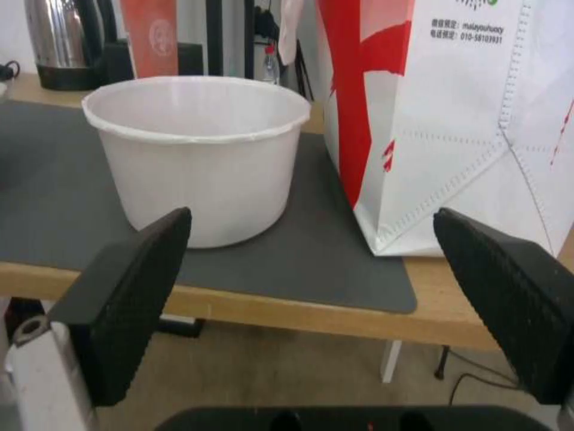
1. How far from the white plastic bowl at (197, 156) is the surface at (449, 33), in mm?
The surface at (449, 33) and the white plastic bowl at (197, 156) are 208 mm apart.
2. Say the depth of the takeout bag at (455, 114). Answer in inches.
The camera is separated from the takeout bag at (455, 114) by 9.5 in.
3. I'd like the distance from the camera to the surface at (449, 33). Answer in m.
The depth of the surface at (449, 33) is 0.224 m.
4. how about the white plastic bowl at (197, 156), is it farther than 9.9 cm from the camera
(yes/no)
yes
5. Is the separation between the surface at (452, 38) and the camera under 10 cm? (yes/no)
no
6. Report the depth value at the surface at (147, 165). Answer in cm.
The camera is separated from the surface at (147, 165) by 23.1 cm.
